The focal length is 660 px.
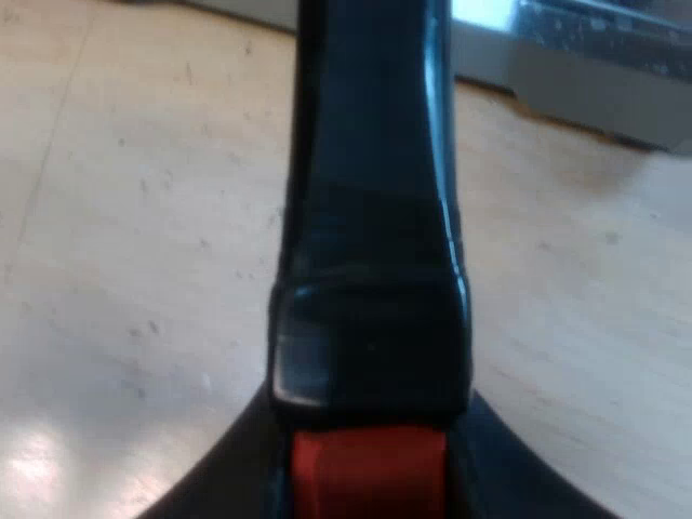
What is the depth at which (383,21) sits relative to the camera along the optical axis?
3.55 inches

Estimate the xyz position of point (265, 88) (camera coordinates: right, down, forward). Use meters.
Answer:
(-0.037, -0.076, 0.275)

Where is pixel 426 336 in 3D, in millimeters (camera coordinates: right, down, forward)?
(9, 8, 84)

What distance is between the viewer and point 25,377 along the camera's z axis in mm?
257

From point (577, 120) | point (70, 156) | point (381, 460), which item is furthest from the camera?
point (70, 156)

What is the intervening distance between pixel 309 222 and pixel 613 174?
0.217 m

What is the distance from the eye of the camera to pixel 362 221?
8.7cm

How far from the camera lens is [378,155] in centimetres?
8.8

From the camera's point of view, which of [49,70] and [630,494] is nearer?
[630,494]

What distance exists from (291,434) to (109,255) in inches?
7.98

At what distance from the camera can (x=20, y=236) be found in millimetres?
265

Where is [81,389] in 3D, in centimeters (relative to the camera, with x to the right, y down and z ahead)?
(-10.6, 4.6, 25.7)

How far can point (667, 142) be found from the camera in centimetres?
24.4

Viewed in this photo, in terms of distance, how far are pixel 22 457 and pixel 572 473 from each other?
0.210m

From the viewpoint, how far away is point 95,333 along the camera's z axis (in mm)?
260

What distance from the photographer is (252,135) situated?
0.892 feet

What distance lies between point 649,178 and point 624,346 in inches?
2.72

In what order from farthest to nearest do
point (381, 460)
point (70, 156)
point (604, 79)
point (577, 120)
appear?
point (70, 156), point (577, 120), point (604, 79), point (381, 460)

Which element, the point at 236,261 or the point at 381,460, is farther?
the point at 236,261

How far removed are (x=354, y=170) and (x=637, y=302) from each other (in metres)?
0.211

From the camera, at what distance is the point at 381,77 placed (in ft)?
0.292

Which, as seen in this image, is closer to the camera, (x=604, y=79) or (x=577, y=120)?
(x=604, y=79)

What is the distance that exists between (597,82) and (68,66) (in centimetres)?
20.8
